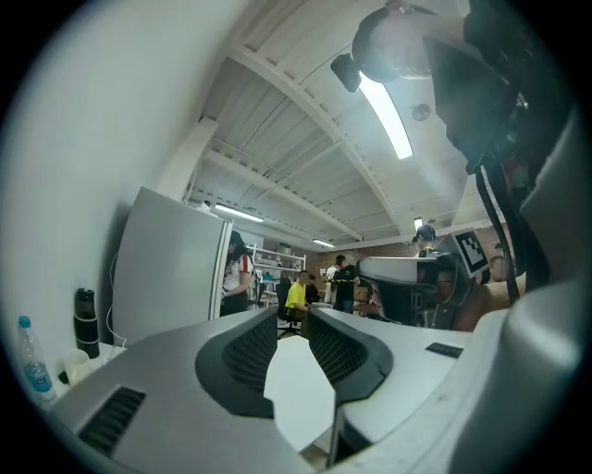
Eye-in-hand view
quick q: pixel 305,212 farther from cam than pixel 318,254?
No

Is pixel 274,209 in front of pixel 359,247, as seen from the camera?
Yes

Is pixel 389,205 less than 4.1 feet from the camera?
No

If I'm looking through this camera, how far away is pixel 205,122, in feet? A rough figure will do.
Roughly 4 feet

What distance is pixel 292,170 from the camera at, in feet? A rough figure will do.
Roughly 7 feet

